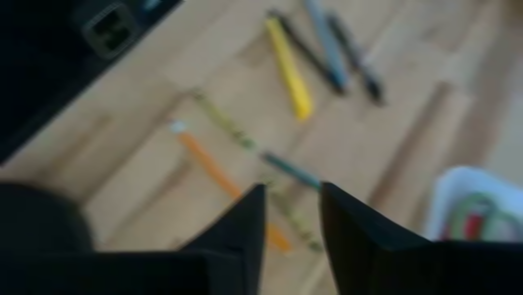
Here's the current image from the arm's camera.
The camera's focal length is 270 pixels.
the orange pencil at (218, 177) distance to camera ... 10.3 inches.
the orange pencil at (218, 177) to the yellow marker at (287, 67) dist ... 5.6 inches.
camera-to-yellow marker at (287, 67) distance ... 11.6 inches.
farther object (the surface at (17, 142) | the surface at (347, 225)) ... The surface at (17, 142).
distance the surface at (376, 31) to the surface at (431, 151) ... 6.1 inches.
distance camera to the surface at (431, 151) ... 11.0 inches.
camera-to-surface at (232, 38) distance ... 12.1 inches.
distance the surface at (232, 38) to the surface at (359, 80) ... 6.0 inches.
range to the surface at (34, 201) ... 9.1 inches.
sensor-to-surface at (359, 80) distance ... 11.7 inches.
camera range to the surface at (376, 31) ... 12.5 inches.
